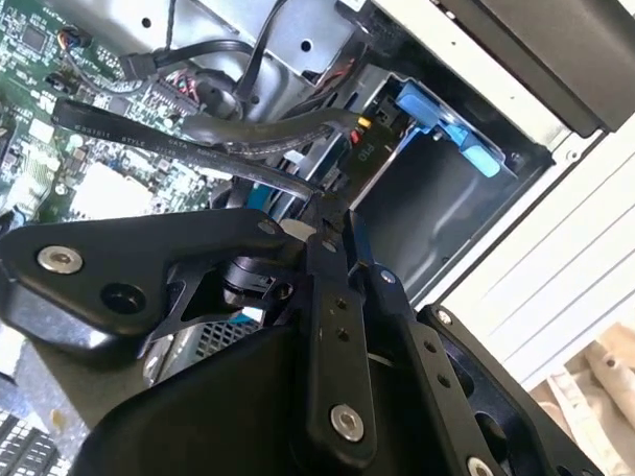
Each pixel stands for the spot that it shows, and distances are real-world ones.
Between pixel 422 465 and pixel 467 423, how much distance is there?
11 millimetres

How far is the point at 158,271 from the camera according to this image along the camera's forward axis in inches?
3.02

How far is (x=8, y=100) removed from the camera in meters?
0.27

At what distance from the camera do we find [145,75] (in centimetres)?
24.6

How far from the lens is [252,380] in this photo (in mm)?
72

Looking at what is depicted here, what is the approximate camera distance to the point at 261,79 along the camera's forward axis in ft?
0.93

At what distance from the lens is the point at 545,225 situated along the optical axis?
348mm

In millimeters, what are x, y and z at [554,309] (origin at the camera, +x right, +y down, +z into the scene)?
(225, 68, 388)

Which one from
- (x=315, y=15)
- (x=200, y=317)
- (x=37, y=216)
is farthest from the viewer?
(x=37, y=216)

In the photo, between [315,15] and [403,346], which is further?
[315,15]

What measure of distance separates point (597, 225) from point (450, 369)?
34.0 cm

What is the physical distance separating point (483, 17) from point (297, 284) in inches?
3.96

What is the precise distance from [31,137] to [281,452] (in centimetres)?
30.7

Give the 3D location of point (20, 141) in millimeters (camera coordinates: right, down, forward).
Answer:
(-204, -66, 282)

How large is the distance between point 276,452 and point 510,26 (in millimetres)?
136

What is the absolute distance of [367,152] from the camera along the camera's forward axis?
0.15m

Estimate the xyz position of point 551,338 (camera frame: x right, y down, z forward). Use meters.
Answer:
(0.233, 0.100, 0.406)

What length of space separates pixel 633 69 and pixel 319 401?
150 millimetres

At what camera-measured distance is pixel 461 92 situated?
0.15 meters

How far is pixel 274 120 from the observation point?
0.29 meters

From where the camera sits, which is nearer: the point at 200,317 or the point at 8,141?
the point at 200,317

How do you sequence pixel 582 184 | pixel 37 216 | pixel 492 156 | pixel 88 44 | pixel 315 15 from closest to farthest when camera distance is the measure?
pixel 492 156
pixel 315 15
pixel 88 44
pixel 37 216
pixel 582 184

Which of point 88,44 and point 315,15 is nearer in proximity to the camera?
point 315,15
